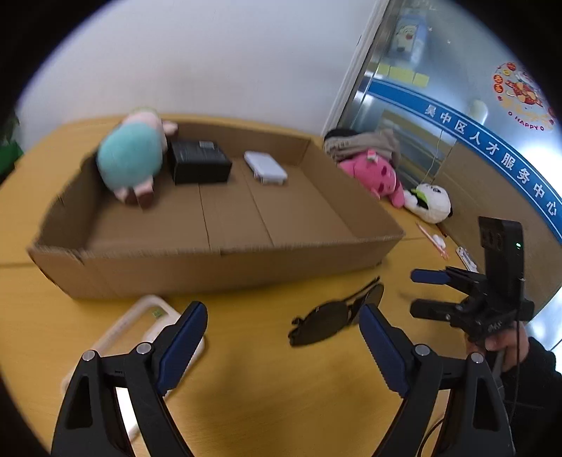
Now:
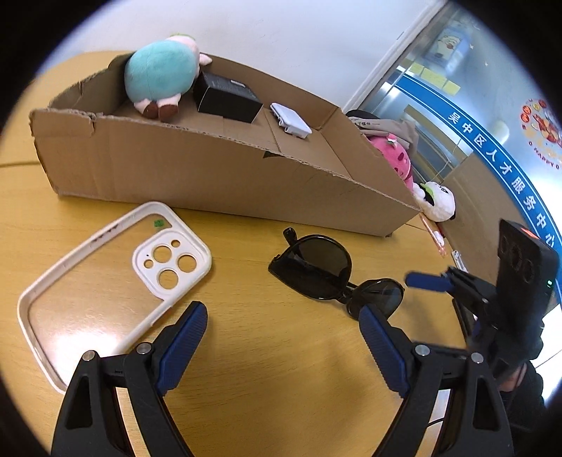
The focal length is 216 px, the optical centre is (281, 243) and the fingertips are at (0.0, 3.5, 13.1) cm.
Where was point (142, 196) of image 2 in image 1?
[139, 293]
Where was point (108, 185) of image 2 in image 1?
[109, 290]
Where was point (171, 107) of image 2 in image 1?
[147, 195]
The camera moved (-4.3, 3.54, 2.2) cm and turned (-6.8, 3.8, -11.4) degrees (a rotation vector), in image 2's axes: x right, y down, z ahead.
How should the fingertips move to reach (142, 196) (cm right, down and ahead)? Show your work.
Same point in image 1: (139, 293)
Lens distortion: too large to triangulate
Estimated depth ≈ 13.9 cm
Right of the camera ≈ -10.7 cm
Down from the camera ≈ -3.6 cm
From the fingertips = (right, down, depth) - fingertips = (-10.7, -3.6, 13.9) - (0.0, 3.5, 13.1) = (-10.7, -7.1, 0.8) cm
Would the fingertips close on that exact spot? no
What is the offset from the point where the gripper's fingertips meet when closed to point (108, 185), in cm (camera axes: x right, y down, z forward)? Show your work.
Same point in image 1: (109, 290)
Lens distortion: too large to triangulate
Estimated depth ≈ 11.5 cm
Right of the camera ≈ -12.5 cm
Down from the camera ≈ -4.2 cm
From the fingertips = (right, down, depth) - fingertips = (-12.5, -4.2, 11.5) - (0.0, 3.5, 13.1) = (-12.5, -7.7, -1.6) cm
Would the fingertips close on that exact spot? no
